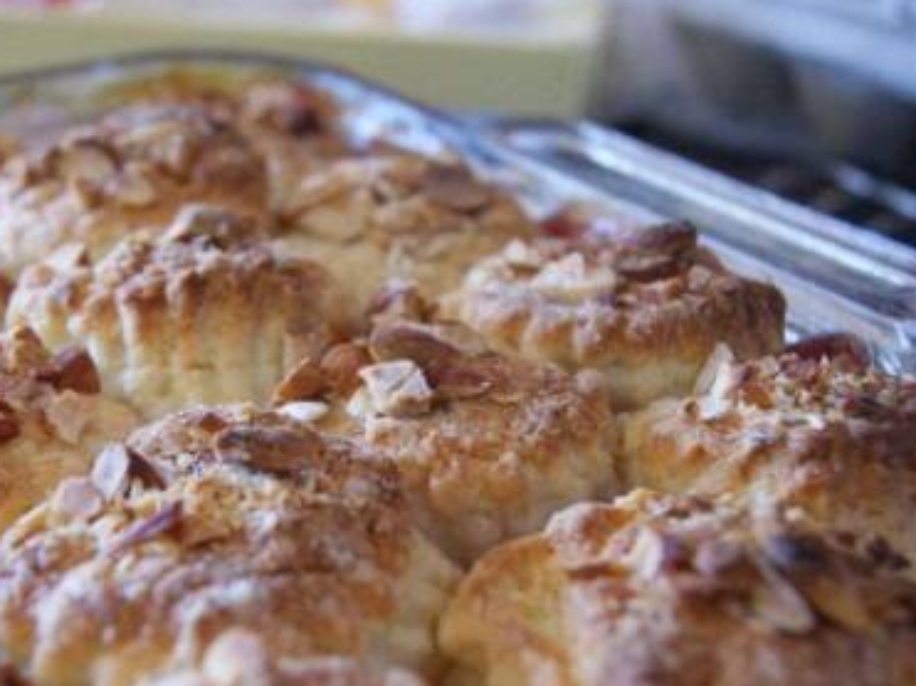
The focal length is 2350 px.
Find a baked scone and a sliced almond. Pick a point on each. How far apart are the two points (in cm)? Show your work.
Baked scone: at (712, 669), depth ≈ 27.0 cm
Sliced almond: at (267, 447), depth ≈ 30.8 cm
Offset across the image ≈ 5.8 cm
Depth offset = 30.8 - 27.0 = 3.8 cm
Total distance = √(offset across the image² + depth offset²) = √(5.8² + 3.8²) = 6.9 cm
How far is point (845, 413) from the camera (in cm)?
31.7
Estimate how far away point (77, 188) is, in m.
0.392
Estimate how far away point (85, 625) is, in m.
0.279
